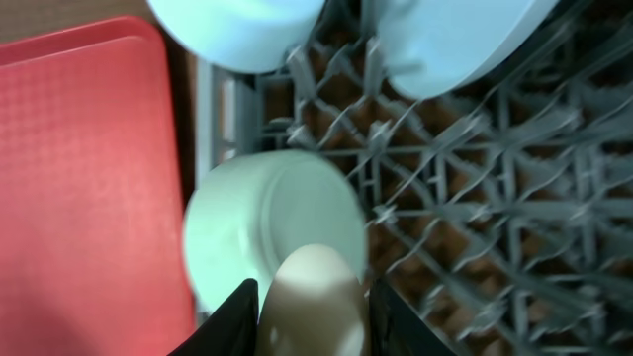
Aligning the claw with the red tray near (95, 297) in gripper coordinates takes 210 mm to the left and 160 mm down.
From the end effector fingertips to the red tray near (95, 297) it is 306 mm.
